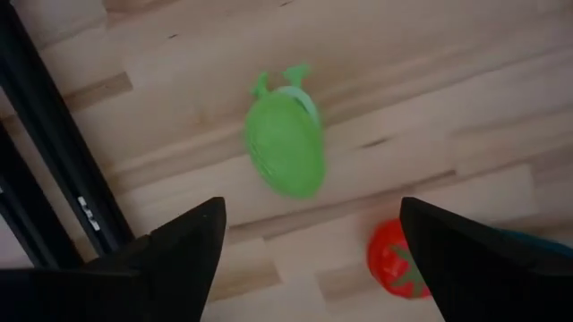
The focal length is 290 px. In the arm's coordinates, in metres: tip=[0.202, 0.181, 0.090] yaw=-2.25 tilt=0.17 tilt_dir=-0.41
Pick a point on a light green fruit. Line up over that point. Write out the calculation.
Light green fruit: at (285, 148)
Where the gripper would land: (310, 175)
Gap right in the picture: about -0.016 m
Gap up in the picture: about 0.015 m
Picture right, in the arm's axes = (cos(yaw), sin(yaw)) = (cos(-2.25), sin(-2.25)) = (-0.628, -0.778)
Picture up, in the arm's axes = (-sin(yaw), cos(yaw)) = (0.778, -0.628)
Move = gap right * picture right + gap up * picture up = -0.016 * (-0.628, -0.778) + 0.015 * (0.778, -0.628) = (0.022, 0.003) m
New position = tip + move = (0.202, 0.181) + (0.022, 0.003) = (0.224, 0.184) m
Length of the move = sqrt(0.022^2 + 0.003^2) = 0.022 m
Already lined up (within 0.02 m)? 0.022 >= 0.02, so no
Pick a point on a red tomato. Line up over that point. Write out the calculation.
Red tomato: at (398, 260)
Where the gripper would land: (310, 175)
Gap right in the picture: about 0.057 m
Gap up in the picture: about -0.057 m
Picture right, in the arm's axes = (cos(yaw), sin(yaw)) = (cos(-2.25), sin(-2.25)) = (-0.628, -0.778)
Picture up, in the arm's axes = (-sin(yaw), cos(yaw)) = (0.778, -0.628)
Move = gap right * picture right + gap up * picture up = 0.057 * (-0.628, -0.778) + (-0.057) * (0.778, -0.628) = (-0.080, -0.009) m
New position = tip + move = (0.202, 0.181) + (-0.080, -0.009) = (0.122, 0.172) m
Length of the move = sqrt((-0.080)^2 + (-0.009)^2) = 0.081 m
Already lined up (within 0.02 m)? 0.081 >= 0.02, so no
